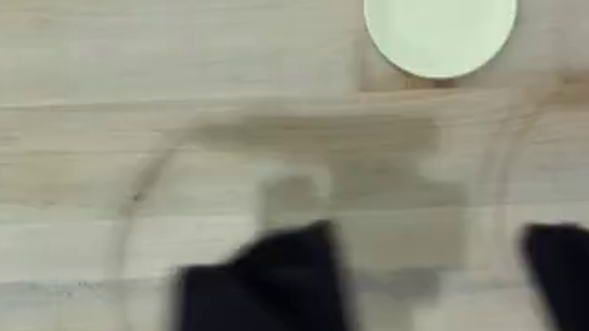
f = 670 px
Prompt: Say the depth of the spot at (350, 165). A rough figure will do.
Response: 52 cm.

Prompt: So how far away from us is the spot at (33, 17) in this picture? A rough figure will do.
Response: 52 cm.

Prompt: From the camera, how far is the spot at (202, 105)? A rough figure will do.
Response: 52 cm.

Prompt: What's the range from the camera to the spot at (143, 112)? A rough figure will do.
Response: 52 cm.

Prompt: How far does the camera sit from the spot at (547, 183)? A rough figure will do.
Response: 52 cm.

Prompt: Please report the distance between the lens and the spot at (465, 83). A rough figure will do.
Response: 52 cm.

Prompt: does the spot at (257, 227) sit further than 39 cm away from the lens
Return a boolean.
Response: True

